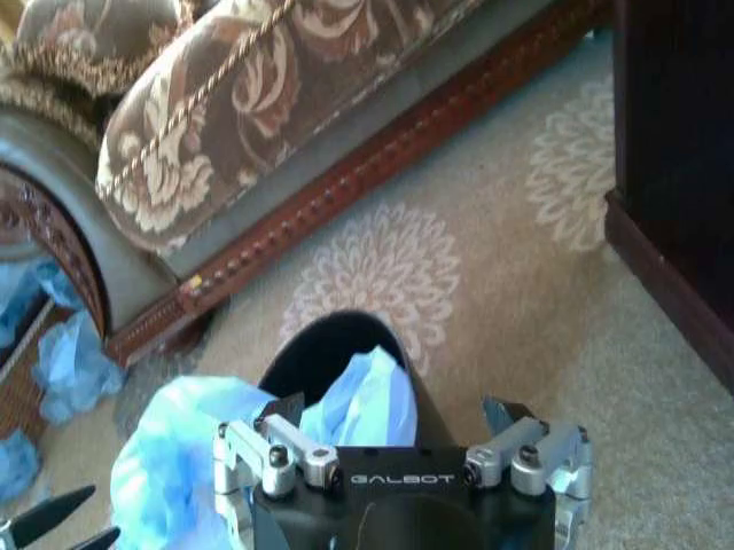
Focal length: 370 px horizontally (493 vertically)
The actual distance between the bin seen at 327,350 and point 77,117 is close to 70 cm.
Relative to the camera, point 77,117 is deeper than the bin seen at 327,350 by 29 cm.
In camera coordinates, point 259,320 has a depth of 98 cm.
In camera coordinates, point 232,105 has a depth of 67 cm.
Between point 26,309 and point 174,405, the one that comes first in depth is point 174,405.
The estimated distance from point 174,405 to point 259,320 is 63 cm.
